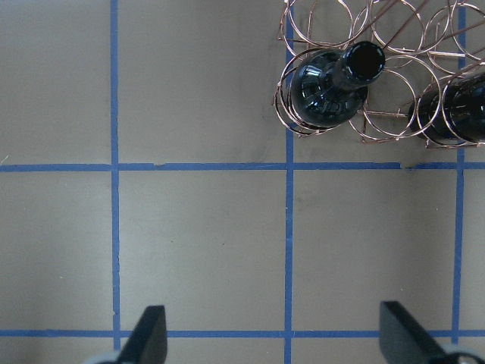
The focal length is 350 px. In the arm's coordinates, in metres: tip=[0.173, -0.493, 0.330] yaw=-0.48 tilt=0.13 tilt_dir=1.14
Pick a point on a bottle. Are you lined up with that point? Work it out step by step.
Bottle: at (330, 81)
Where the gripper would land: (255, 227)
Gap right in the image ≈ 0.060 m
Gap up in the image ≈ 0.140 m
Image right, in the arm's axes = (cos(yaw), sin(yaw)) = (cos(-0.48), sin(-0.48)) = (0.887, -0.462)
Image up, in the arm's axes = (-sin(yaw), cos(yaw)) = (0.462, 0.887)
Move = gap right × image right + gap up × image up = 0.060 × (0.887, -0.462) + 0.140 × (0.462, 0.887) = (0.118, 0.096) m
New position = tip + move = (0.173, -0.493) + (0.118, 0.096) = (0.291, -0.397) m
Distance to move = √(0.118² + 0.096²) = 0.152 m
Lined up (within 0.02 m)? 0.152 ≥ 0.02, so no
